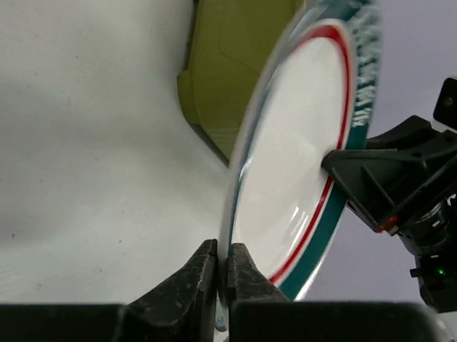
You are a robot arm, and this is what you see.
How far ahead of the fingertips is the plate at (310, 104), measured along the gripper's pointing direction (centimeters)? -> approx. 10.8 cm
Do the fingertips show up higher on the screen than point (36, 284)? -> yes
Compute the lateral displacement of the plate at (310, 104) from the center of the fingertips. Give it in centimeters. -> 5.1 cm to the right
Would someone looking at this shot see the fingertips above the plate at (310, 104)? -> no
